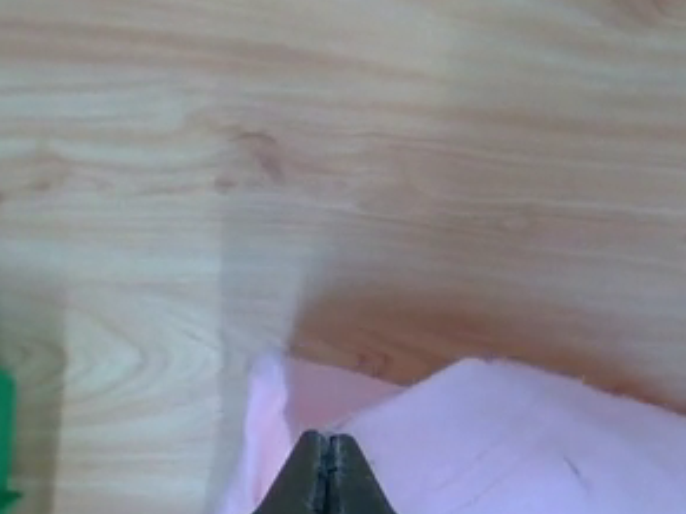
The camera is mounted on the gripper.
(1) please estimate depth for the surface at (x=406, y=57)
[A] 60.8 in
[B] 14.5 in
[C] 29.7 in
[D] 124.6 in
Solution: B
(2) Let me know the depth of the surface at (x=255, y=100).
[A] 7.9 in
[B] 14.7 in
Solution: B
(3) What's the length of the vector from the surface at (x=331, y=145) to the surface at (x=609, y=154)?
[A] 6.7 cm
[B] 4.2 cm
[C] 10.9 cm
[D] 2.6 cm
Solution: C
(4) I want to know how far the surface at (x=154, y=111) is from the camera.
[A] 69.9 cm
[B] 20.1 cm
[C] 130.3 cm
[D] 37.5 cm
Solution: D
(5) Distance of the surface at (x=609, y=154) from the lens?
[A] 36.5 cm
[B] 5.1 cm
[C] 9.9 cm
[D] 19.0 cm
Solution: A
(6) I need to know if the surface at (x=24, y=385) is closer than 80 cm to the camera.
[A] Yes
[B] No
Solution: A
